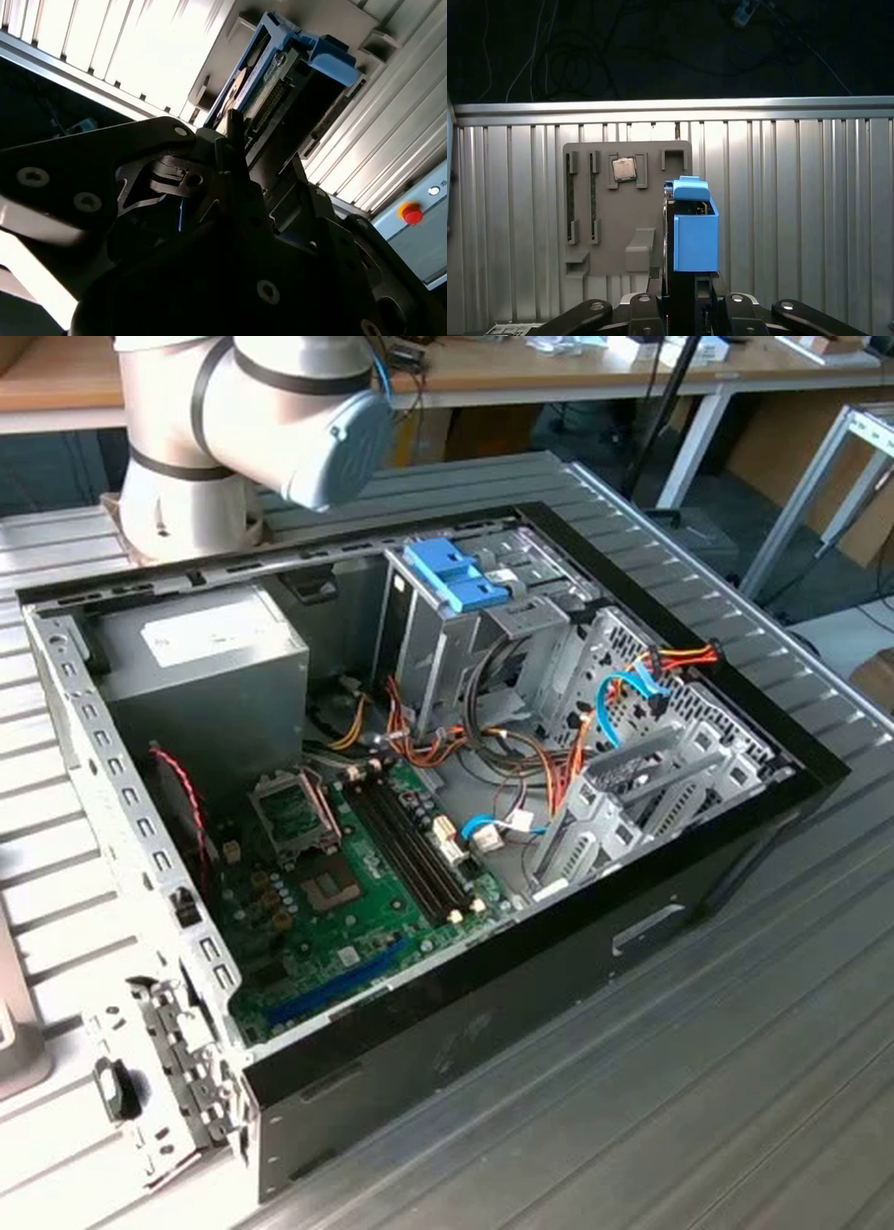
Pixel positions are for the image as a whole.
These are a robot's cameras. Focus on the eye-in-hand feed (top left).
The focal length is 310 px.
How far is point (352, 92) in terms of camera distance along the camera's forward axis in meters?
0.407

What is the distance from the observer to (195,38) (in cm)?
41.1

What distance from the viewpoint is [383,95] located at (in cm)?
44.0

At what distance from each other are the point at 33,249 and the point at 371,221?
55.7 cm

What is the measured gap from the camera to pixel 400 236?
1.751ft

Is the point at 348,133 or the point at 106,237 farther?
the point at 348,133

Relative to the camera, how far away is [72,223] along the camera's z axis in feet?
0.216

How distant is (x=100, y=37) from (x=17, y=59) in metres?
0.126

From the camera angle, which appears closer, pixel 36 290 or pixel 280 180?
pixel 36 290

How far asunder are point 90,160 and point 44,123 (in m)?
1.540

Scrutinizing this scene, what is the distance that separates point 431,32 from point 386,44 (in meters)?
0.080

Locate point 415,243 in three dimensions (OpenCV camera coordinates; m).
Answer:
(0.345, 0.136, 0.542)

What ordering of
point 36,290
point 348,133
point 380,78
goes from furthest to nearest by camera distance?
point 348,133 > point 380,78 > point 36,290

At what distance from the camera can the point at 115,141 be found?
0.092 meters

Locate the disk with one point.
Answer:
(272, 84)

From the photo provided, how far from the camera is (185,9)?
1.290ft

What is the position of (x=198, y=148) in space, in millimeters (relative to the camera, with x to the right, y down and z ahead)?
(-9, -7, 118)

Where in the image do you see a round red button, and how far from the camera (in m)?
(411, 211), 0.489 m

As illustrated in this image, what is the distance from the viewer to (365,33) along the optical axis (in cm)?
39.0
